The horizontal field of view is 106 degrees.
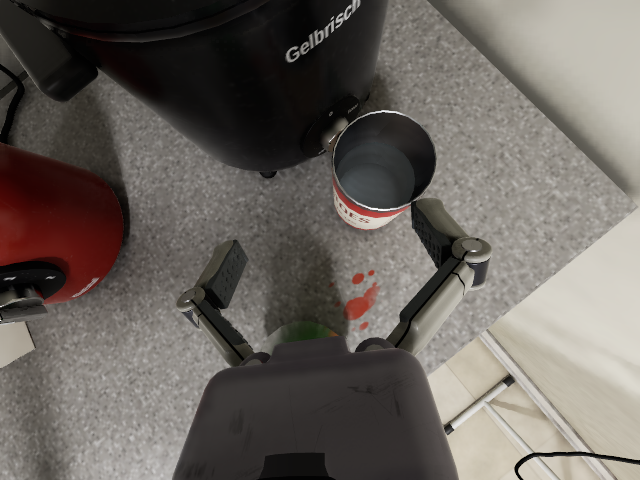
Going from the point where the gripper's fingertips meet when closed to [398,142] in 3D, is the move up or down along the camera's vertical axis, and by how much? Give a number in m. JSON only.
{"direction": "up", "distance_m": 0.079}

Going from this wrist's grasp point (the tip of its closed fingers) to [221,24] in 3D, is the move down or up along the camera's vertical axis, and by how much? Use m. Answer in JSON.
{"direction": "up", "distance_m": 0.089}

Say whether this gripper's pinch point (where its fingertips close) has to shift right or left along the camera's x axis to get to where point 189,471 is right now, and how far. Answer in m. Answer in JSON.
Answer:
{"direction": "left", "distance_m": 0.026}

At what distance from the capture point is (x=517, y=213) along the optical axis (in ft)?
0.87

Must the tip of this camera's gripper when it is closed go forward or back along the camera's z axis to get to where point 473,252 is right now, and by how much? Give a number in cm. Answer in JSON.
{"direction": "back", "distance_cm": 4.9}

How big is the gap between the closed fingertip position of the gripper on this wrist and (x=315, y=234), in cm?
15.2

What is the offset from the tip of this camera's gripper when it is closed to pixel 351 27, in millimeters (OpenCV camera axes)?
(18, -125, 17)

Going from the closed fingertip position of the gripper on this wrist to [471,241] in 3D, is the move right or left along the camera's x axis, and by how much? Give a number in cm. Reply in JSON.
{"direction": "right", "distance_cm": 5.2}

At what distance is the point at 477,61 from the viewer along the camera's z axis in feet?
0.93

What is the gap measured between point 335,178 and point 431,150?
0.07m

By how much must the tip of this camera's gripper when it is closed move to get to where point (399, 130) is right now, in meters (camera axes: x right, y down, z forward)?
(0.062, -0.082, 0.061)

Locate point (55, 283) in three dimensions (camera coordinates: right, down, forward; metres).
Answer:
(-0.261, 0.043, 0.237)

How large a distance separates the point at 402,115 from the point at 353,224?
0.11 meters

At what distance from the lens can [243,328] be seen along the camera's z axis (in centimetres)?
27.8

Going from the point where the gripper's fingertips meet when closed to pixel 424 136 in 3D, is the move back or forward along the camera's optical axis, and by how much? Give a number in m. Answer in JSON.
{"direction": "forward", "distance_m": 0.045}

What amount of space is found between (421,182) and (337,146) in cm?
7.3

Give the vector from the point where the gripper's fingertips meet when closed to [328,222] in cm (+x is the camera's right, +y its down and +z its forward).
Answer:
(0.9, -1.6, 15.1)

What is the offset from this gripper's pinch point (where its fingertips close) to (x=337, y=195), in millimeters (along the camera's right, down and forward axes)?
(13, -33, 70)

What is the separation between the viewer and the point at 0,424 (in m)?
0.29

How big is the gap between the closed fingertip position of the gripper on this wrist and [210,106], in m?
0.11
